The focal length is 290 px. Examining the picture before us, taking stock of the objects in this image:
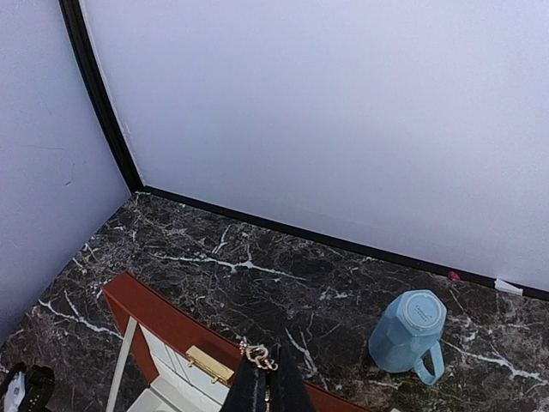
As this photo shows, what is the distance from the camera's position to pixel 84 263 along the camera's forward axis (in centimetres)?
51.2

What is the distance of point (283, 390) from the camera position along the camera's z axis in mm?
65

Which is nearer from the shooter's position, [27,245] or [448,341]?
[448,341]

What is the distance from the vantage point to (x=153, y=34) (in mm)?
404

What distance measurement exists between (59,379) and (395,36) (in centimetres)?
67.2

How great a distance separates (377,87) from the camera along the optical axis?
12.78 inches

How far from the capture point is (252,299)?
0.43 metres

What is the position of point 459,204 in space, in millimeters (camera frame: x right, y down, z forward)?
(283, -3, 369)

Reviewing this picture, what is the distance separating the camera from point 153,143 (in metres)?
0.59

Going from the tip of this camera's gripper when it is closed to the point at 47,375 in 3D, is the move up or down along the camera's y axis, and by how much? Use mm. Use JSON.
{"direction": "down", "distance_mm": 104}

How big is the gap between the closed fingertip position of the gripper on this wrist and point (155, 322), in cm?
12.3

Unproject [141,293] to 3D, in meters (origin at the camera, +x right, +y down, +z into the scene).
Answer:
(-0.096, 0.067, 0.205)

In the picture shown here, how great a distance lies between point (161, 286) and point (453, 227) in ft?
1.59

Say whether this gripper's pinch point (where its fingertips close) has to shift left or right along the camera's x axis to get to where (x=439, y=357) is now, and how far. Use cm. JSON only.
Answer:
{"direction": "right", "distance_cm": 20.0}

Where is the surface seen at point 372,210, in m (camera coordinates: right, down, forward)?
(0.170, 0.006, 0.451)

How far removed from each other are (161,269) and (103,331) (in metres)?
0.15

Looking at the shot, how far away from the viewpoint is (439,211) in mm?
393

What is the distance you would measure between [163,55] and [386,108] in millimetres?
358

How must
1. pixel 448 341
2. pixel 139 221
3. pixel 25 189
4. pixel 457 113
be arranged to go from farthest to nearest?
pixel 139 221, pixel 25 189, pixel 448 341, pixel 457 113

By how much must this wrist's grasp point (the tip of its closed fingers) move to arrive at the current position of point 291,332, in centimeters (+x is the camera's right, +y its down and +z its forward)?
(3.5, 12.6, 29.6)

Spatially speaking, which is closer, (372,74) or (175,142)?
(372,74)

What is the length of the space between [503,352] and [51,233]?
2.817 feet

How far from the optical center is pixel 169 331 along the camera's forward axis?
0.18m

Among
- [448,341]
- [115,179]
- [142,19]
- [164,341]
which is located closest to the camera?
[164,341]

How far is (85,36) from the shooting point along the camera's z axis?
44.5 cm

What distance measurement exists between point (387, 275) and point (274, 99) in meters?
0.32

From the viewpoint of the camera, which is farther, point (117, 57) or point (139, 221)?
point (139, 221)
